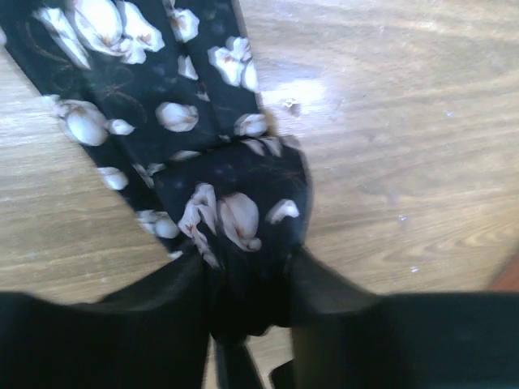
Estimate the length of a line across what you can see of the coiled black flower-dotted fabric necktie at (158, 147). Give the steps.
Real span ≈ 7.2 cm
Edges: (106, 184), (256, 80)
Span in the image = √((256 - 106)² + (184 - 80)²) = 183 px
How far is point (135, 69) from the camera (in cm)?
10.0
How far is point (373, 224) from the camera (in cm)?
19.8
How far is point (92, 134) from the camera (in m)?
0.109
